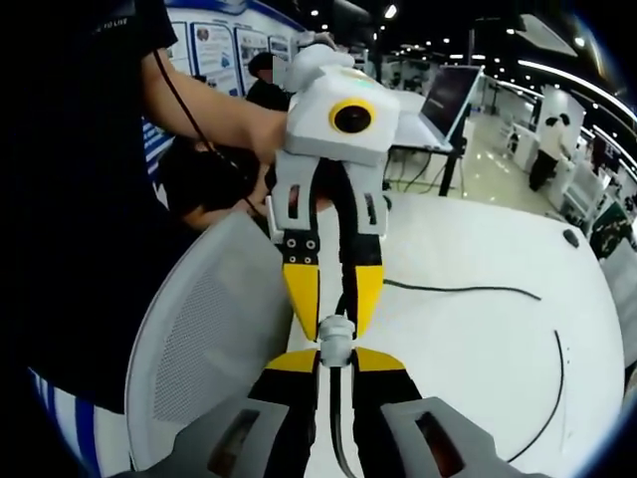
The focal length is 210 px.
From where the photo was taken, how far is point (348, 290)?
0.446 feet

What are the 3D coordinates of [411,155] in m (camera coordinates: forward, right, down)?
(2.128, 0.958, -1.060)

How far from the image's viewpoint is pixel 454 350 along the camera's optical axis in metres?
0.263

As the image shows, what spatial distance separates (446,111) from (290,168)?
1.743ft

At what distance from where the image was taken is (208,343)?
0.737 ft

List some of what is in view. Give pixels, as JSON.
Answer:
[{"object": "cable gland", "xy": [336, 344]}]

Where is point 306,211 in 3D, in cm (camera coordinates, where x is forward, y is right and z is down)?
(13.2, -1.4, -2.3)

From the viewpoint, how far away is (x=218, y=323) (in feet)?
0.797

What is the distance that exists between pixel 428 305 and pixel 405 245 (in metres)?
0.137

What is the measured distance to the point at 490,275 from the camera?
1.137ft

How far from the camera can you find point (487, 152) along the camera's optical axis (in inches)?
110.86

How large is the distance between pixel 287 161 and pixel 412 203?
1.465 ft

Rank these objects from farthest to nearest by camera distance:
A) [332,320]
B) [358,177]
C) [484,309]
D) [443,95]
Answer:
1. [443,95]
2. [484,309]
3. [358,177]
4. [332,320]

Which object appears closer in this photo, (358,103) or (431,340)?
(358,103)

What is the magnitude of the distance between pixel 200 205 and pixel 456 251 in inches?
30.04

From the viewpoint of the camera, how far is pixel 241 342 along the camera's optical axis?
0.868 ft

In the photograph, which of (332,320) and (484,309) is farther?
(484,309)

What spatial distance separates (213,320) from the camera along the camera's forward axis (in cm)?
23.7
